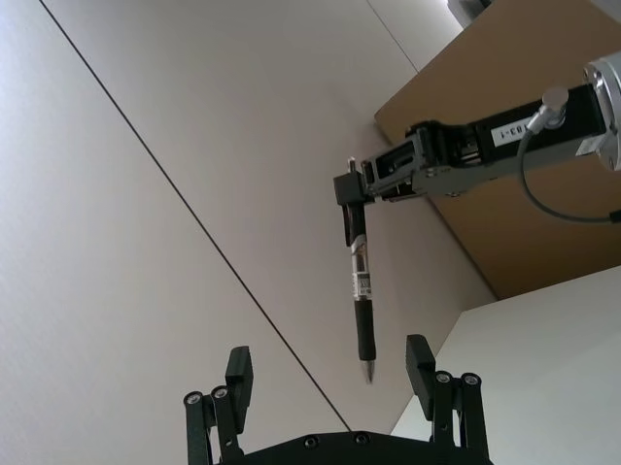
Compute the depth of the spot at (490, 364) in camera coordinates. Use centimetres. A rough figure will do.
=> 65 centimetres.
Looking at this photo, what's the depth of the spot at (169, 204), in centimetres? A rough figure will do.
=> 60 centimetres.
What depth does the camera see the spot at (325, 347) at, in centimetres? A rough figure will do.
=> 65 centimetres.
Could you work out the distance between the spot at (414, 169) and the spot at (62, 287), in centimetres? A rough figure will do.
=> 46 centimetres.
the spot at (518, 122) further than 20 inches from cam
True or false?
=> False.
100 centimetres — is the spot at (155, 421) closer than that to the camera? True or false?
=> True.
